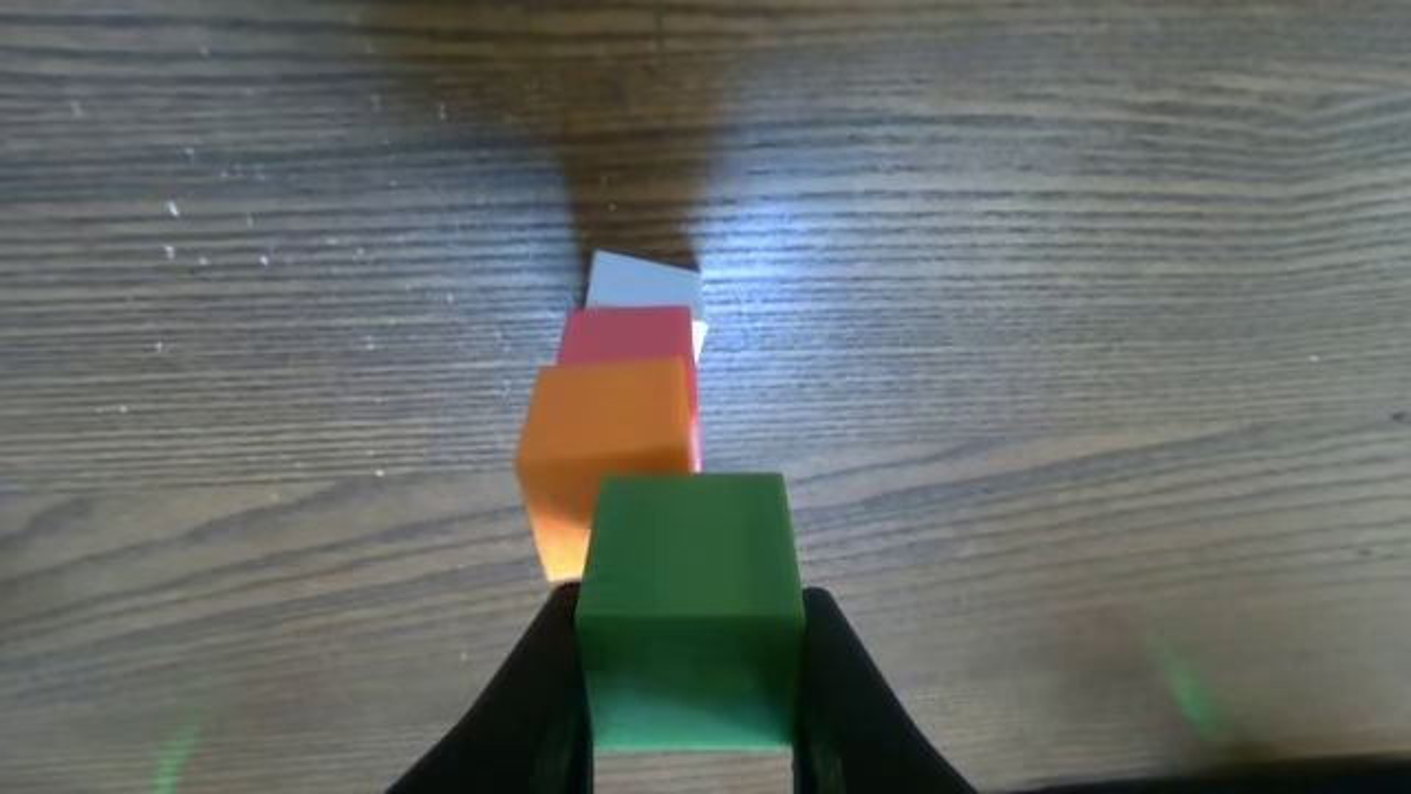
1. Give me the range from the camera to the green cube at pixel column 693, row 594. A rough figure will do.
82 millimetres
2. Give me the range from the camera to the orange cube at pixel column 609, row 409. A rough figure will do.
115 millimetres
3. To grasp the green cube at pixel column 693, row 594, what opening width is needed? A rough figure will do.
25 millimetres
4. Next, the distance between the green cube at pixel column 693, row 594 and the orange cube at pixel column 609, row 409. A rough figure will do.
41 millimetres
